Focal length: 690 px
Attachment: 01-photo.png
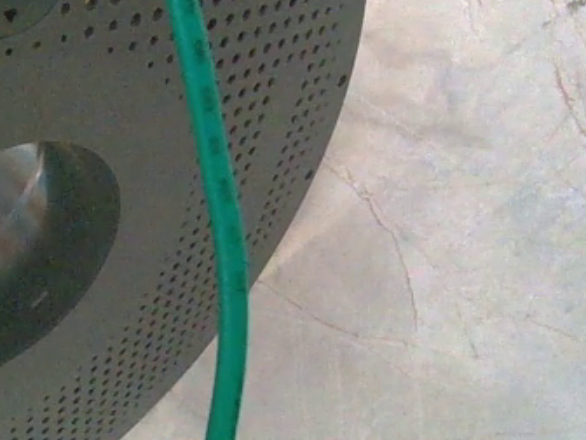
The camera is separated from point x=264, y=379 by 204 millimetres.
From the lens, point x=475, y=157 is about 207 millimetres away.
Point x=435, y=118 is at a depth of 213 millimetres.
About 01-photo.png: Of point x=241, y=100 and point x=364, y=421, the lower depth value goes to point x=241, y=100.
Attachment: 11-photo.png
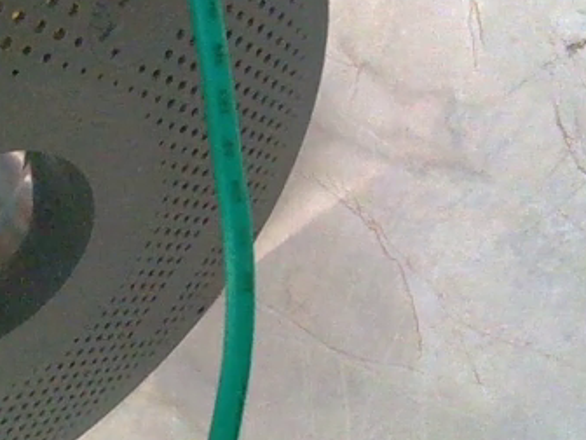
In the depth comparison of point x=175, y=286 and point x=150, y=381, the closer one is point x=175, y=286.
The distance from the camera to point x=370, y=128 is 232 millimetres.
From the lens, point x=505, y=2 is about 233 millimetres away.
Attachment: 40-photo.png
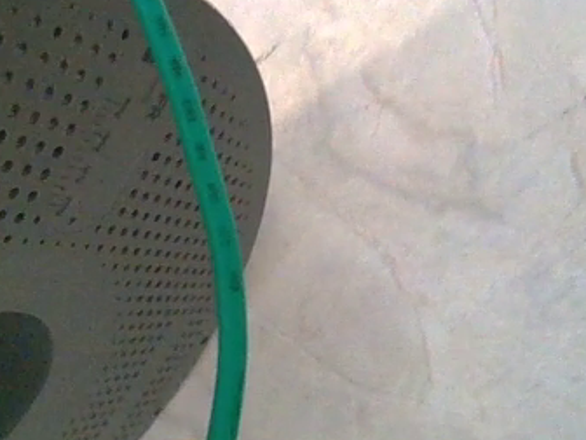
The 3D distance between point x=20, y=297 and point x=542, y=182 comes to 165 millimetres.
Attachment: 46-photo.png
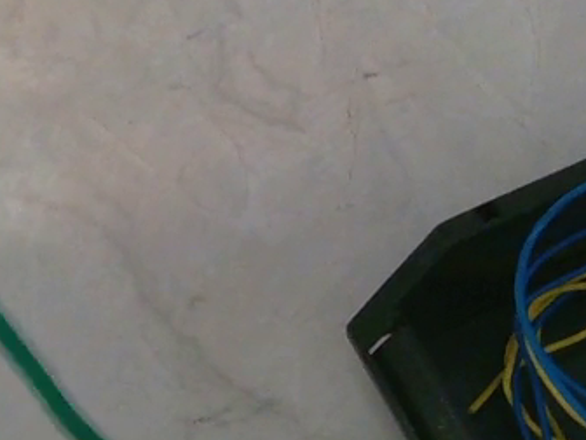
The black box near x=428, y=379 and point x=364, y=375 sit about 52 millimetres from each other.
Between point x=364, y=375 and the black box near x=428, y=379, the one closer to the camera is the black box near x=428, y=379.
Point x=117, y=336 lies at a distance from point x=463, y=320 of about 158 millimetres.
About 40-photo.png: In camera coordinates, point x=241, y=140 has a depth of 165 millimetres.
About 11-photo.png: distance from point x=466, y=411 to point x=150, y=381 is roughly 98 millimetres
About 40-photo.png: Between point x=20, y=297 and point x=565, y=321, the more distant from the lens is point x=565, y=321.
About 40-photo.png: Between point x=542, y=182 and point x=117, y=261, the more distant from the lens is point x=542, y=182.
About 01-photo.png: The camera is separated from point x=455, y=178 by 207 millimetres.
